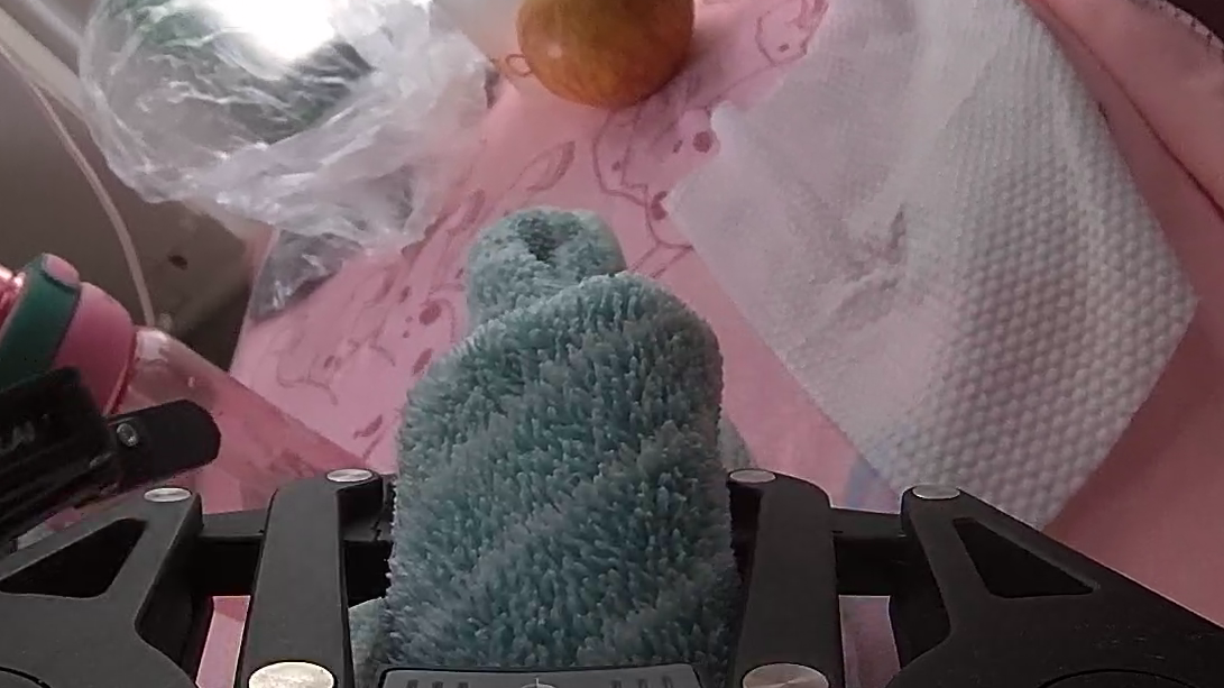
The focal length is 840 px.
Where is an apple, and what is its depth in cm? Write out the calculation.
Location: (607, 17)
Edge pixels: (517, 20), (693, 20)
Size in the image = 693 - 517 = 176 px
Actual size ≈ 7.6 cm
Depth = focal length × actual size / size in the image = 840 × 7.6 / 176 = 36.3 cm
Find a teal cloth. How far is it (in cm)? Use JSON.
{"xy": [563, 493], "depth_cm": 7.9}
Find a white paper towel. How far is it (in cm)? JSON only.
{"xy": [931, 225], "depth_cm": 20.9}
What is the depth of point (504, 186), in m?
0.397
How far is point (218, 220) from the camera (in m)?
0.603
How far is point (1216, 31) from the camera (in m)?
0.211
